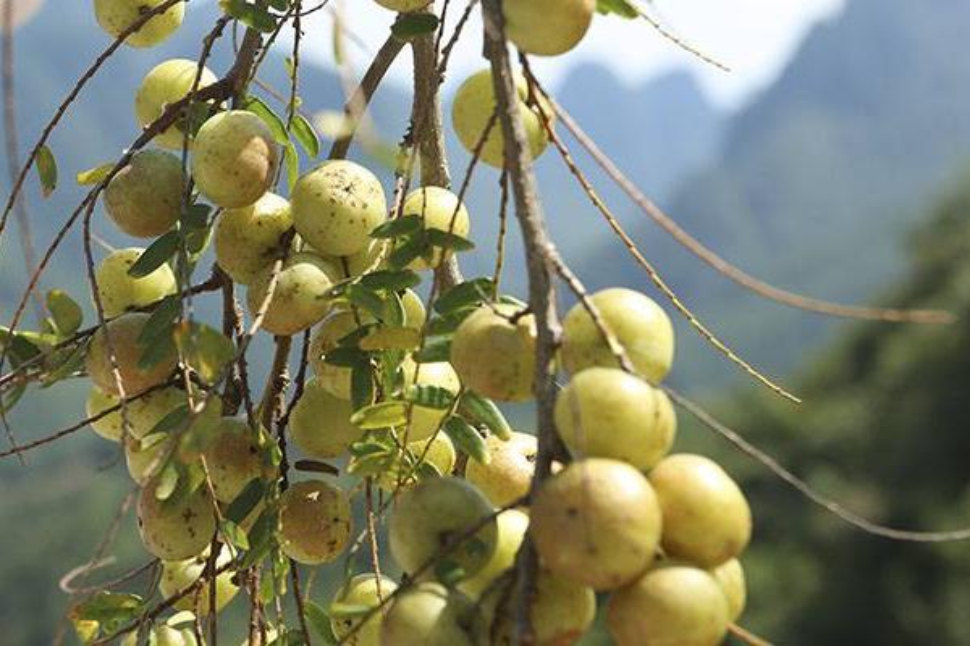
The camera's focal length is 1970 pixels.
Question: I'm wondering whether the ripe fruit located at (597, 522) is less wide than 0.042 meters.
[a] Yes [b] No
Answer: [a] Yes

Question: Give me the depth of the ripe fruit located at (597, 522).
[a] 0.425 meters [b] 0.812 meters
Answer: [a] 0.425 meters

